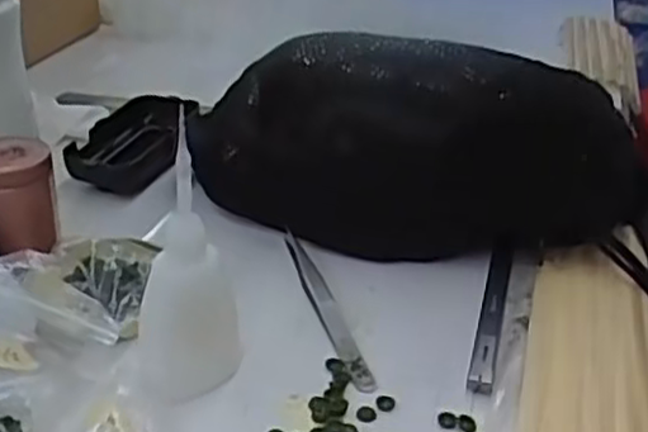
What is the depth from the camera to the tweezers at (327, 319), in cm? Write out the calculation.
Opposite edges: (288, 230), (369, 392)
True size parallel to the image plane ≈ 9.2 cm
Size in the image = √((369 − 288)² + (392 − 230)²) = 181 px
Focal length ≈ 850 px
Distance = focal length × true size / size in the image = 850 × 9.2 / 181 = 43.2 cm
